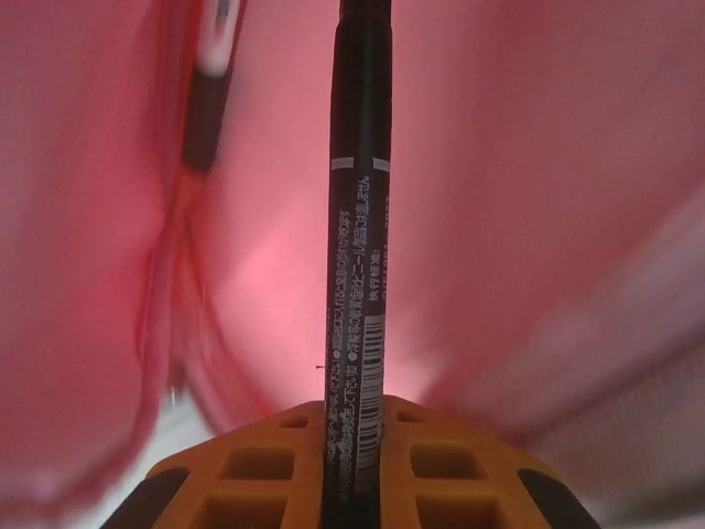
Q1. What is the depth value of the spot at (271, 459) (millimeters)?
A1. 71

Q2. If I'm looking through this camera, how far away is the slim black pen at (359, 220) (millimeters)?
A2. 61

Q3. Is the spot at (343, 184) more than 150 mm from where the picture was taken? Write 1 for yes and 0 for no.
A3. 0

Q4. How far is the slim black pen at (359, 220) away from the spot at (343, 184) (millimeters)?
A4. 6

